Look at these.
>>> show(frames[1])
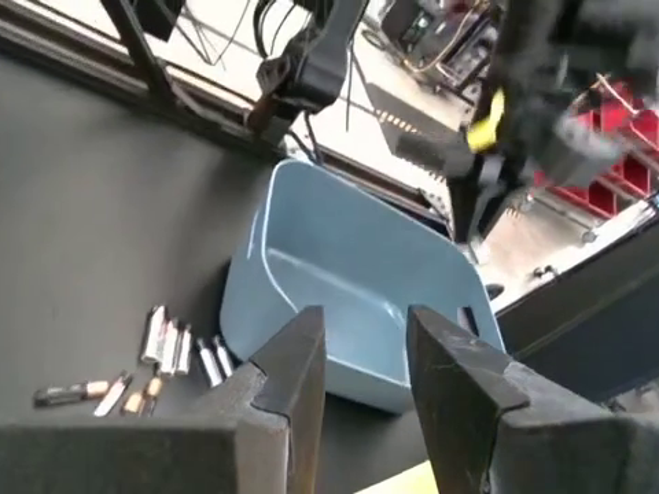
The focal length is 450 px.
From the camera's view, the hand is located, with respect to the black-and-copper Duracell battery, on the right.
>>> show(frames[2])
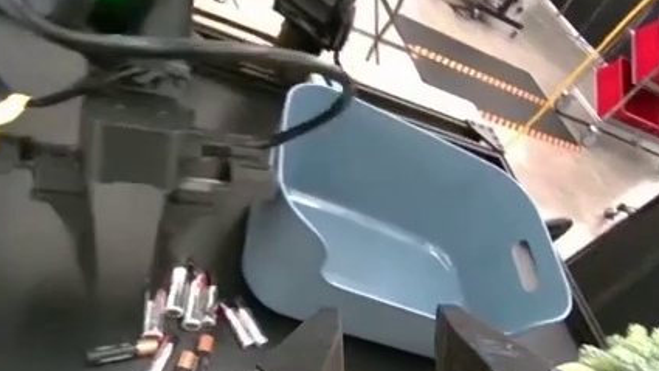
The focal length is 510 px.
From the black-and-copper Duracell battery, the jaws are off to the right as seen in the photo.
